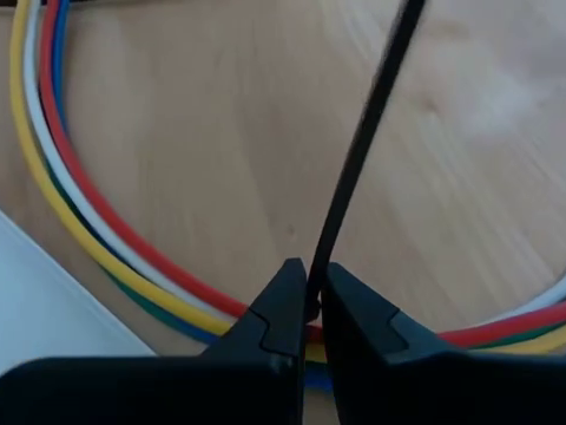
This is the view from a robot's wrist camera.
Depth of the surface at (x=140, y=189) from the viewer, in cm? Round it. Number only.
14
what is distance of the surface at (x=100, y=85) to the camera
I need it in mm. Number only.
166
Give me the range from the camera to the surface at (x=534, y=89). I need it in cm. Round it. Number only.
17
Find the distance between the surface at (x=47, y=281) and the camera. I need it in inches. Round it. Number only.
5
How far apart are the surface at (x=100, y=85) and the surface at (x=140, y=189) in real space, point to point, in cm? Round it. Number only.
6
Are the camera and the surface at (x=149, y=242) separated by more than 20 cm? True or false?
false
